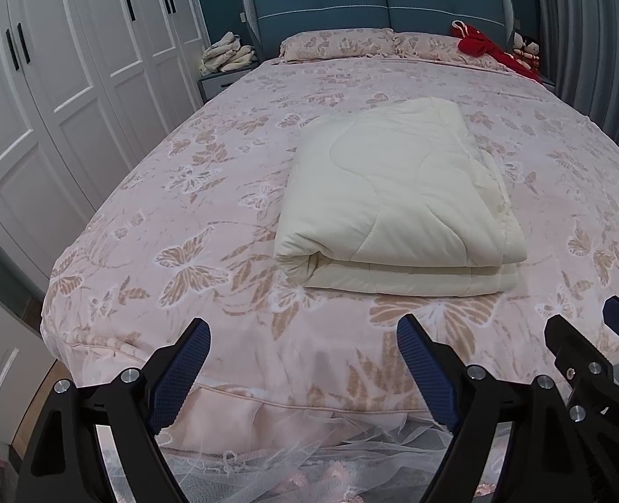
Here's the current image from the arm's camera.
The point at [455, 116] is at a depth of 282 mm.
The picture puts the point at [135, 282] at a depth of 320 mm.
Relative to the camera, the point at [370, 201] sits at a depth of 221 mm.
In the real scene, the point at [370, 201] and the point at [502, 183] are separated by 191 mm, point to point.
